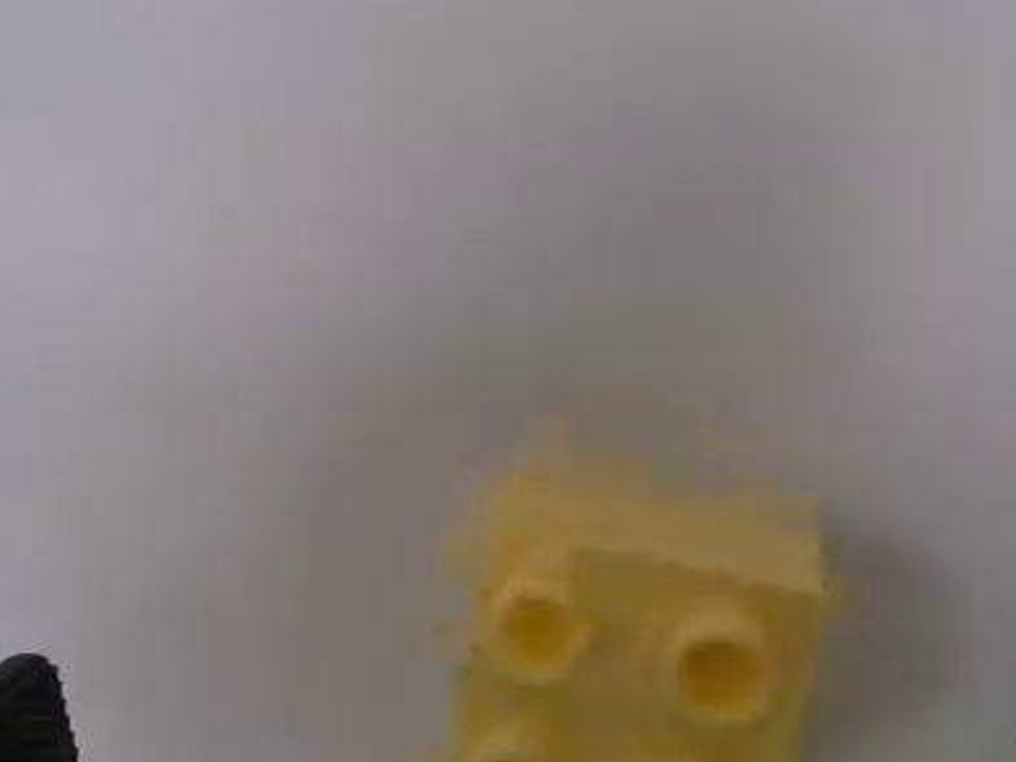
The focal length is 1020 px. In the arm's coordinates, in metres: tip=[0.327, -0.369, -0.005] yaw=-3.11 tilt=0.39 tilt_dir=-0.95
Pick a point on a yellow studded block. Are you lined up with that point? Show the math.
Yellow studded block: pixel (612, 732)
Going straight down, the gripper lands at: (556, 704)
Error right in the picture ≈ 0.005 m
Error up in the picture ≈ -0.002 m
Picture right, in the arm's axes = (cos(yaw), sin(yaw)) = (cos(-3.11), sin(-3.11)) = (-1.000, -0.032)
Picture up, in the arm's axes = (-sin(yaw), cos(yaw)) = (0.032, -1.000)
Move = error right × picture right + error up × picture up = 0.005 × (-1.000, -0.032) + (-0.002) × (0.032, -1.000) = (-0.005, 0.002) m
Goal = tip + move = (0.327, -0.369) + (-0.005, 0.002) = (0.322, -0.367) m
Length of the move = √((-0.005)² + 0.002²) = 0.005 m
Lined up (within 0.02 m)? 0.005 < 0.02, so yes
